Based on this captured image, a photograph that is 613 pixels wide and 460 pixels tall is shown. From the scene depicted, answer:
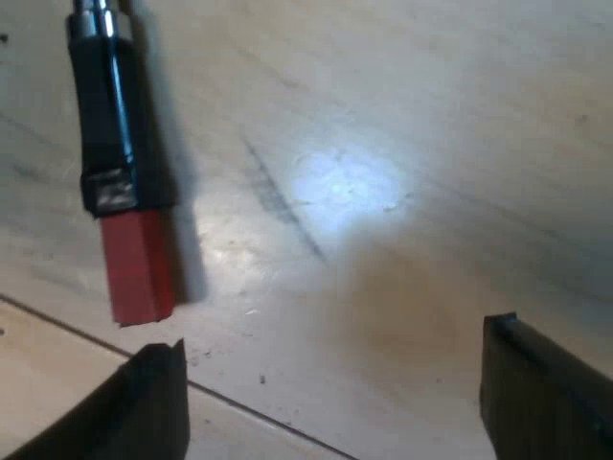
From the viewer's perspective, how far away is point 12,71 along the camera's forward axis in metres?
0.267

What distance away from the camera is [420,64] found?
0.231 metres

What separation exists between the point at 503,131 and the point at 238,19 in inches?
4.58

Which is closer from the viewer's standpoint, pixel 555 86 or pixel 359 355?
pixel 555 86

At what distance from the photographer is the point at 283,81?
243mm

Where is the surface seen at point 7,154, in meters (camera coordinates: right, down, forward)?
(-0.142, -0.040, 0.272)

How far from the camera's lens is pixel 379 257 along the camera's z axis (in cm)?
24.3

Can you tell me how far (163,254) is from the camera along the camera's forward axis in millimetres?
250

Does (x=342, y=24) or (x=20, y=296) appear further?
(x=20, y=296)

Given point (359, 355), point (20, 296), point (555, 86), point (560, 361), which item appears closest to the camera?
point (560, 361)

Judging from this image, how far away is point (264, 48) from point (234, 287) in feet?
0.335

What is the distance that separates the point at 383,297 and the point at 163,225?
0.102m

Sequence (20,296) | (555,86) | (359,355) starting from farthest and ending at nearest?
(20,296), (359,355), (555,86)

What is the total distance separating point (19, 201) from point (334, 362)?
0.163 meters

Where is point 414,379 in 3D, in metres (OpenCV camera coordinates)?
(0.042, 0.058, 0.246)

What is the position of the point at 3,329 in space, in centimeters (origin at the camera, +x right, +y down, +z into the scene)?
(-15.0, 4.2, 28.3)

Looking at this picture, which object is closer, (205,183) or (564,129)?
(564,129)

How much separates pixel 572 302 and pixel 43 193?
0.233 meters

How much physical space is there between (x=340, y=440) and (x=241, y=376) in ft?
0.169

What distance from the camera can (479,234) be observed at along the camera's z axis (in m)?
0.234

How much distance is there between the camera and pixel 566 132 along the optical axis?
22.4 cm

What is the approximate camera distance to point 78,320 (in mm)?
275

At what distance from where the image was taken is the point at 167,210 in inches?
10.21
